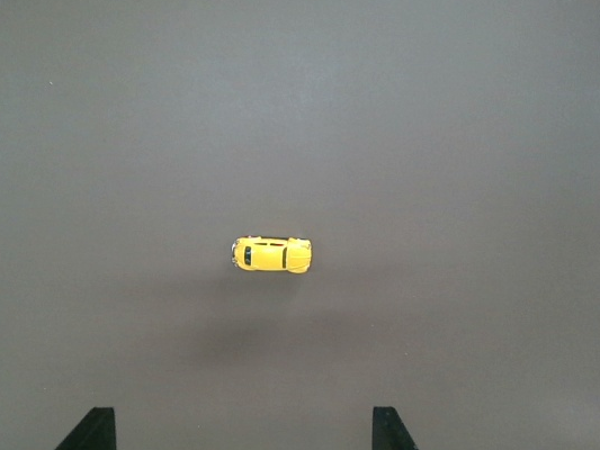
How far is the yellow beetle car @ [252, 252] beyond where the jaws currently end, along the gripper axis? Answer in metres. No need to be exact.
0.43 meters
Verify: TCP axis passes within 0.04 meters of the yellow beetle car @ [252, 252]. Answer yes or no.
Yes
